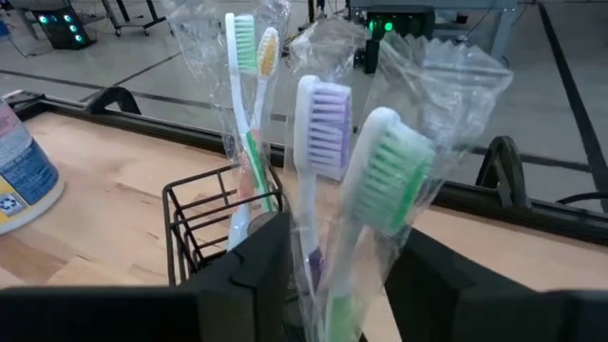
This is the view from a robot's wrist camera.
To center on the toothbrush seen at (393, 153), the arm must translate right.
